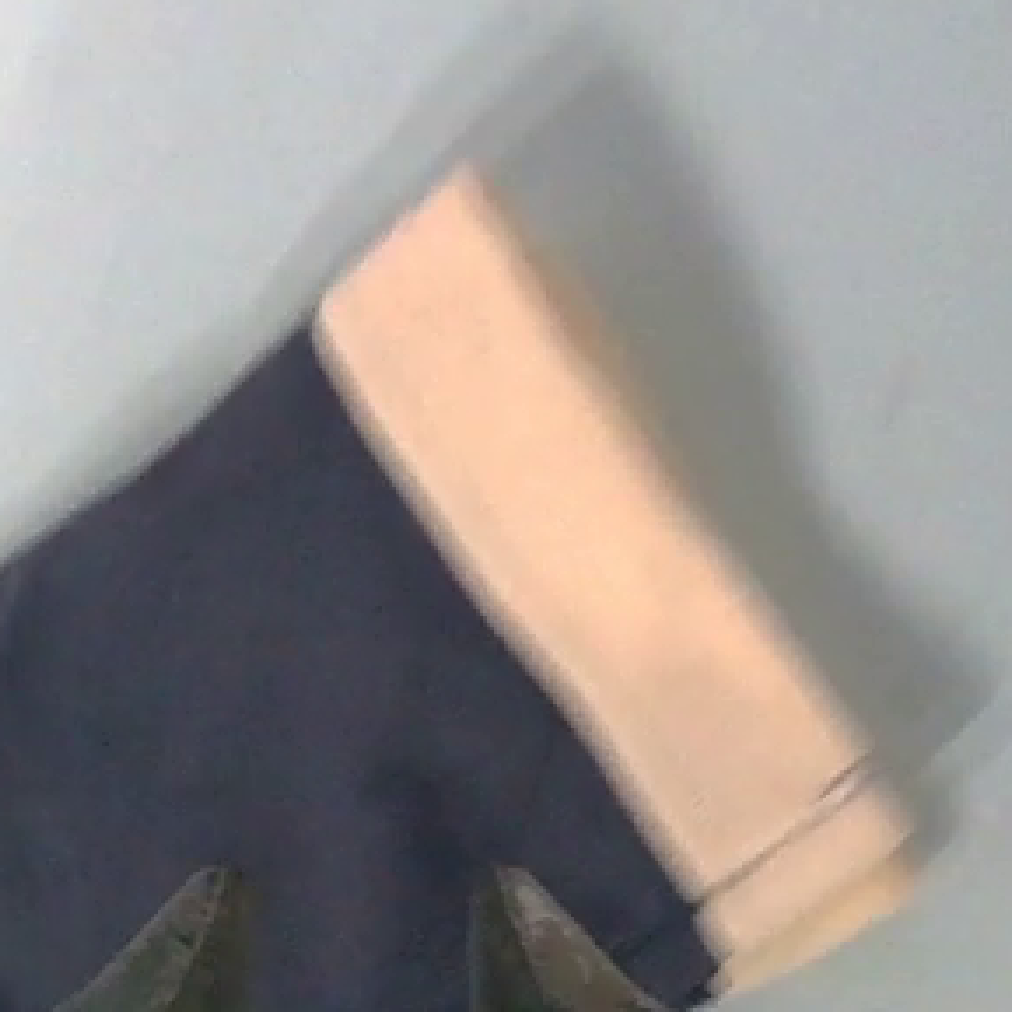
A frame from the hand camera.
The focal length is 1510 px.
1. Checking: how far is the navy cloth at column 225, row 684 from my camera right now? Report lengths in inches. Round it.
11 inches
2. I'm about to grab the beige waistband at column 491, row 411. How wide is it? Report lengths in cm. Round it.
4 centimetres
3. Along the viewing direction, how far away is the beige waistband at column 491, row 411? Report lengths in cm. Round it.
25 centimetres
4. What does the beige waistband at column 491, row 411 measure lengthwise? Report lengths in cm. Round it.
14 centimetres
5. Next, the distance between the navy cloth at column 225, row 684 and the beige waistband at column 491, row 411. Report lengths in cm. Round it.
8 centimetres
